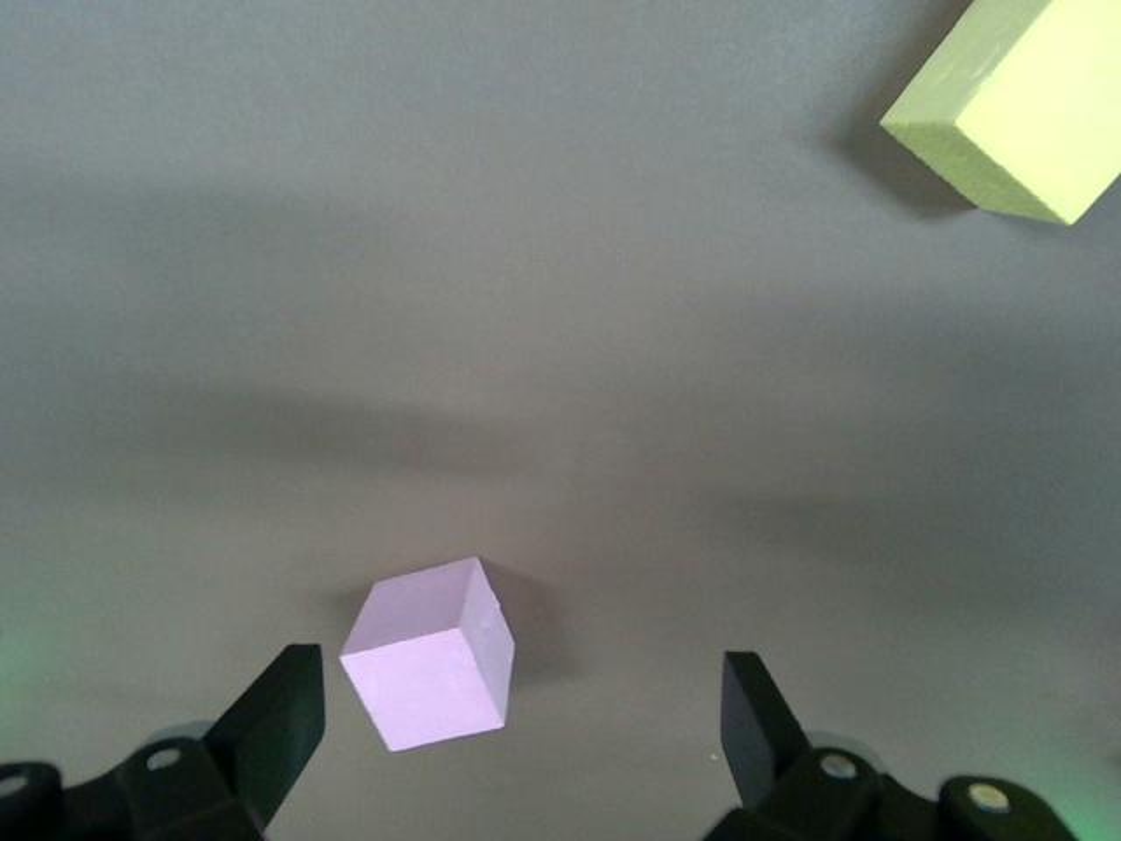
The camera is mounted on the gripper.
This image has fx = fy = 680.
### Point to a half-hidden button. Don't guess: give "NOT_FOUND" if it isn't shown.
NOT_FOUND

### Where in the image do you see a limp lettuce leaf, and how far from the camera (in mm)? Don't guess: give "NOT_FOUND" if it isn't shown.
NOT_FOUND

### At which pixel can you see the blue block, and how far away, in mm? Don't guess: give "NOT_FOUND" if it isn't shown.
NOT_FOUND

